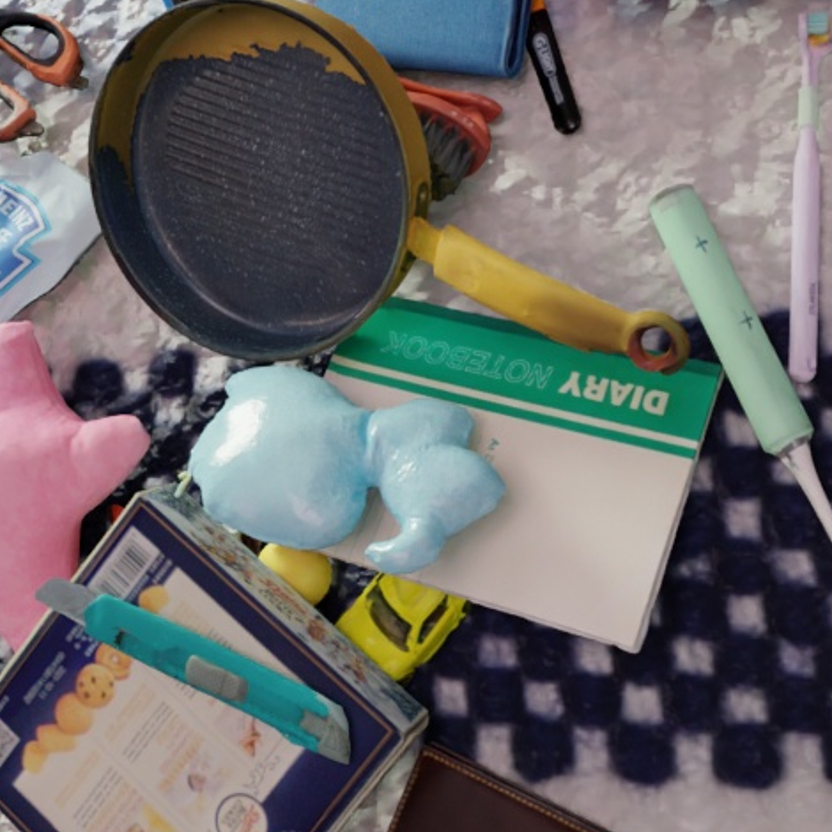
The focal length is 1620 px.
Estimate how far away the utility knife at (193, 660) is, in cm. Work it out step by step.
Edge pixels: (45, 583), (350, 741)
Real size across the view ≈ 16.8 cm
Size in the image = sqrt((350 - 45)^2 + (741 - 583)^2) = 343 px
Distance from the camera = focal length * real size / size in the image = 1620 * 16.8 / 343 = 79.3 cm
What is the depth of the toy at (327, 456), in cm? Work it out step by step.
Edge pixels: (201, 431), (497, 506)
Real size across the view ≈ 15.3 cm
Size in the image = sqrt((497 - 201)^2 + (506 - 431)^2) = 305 px
Distance from the camera = focal length * real size / size in the image = 1620 * 15.3 / 305 = 81.3 cm
